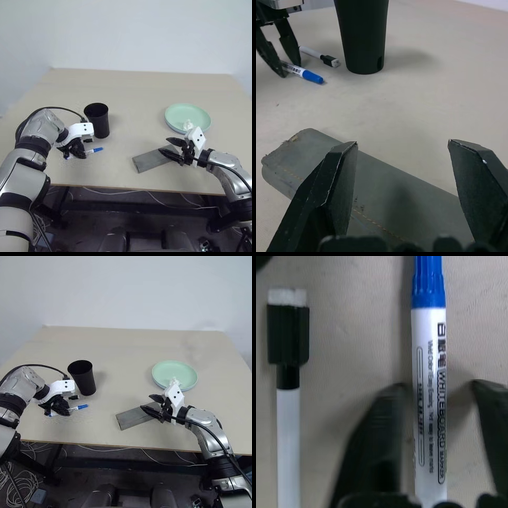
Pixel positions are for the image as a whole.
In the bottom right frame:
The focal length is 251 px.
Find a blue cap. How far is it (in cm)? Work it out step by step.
Pixel: (428, 271)
Edges: (415, 262), (441, 262)
Apparent size = 441 - 415 = 26 px
Real size ≈ 1.0 cm
Distance from the camera = focal length × real size / apparent size = 251 × 1.0 / 26 = 9.7 cm
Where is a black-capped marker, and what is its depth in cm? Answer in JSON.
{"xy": [288, 399], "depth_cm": 10.6}
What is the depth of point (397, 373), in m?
0.11
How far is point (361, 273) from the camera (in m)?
0.10
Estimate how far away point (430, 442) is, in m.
0.10
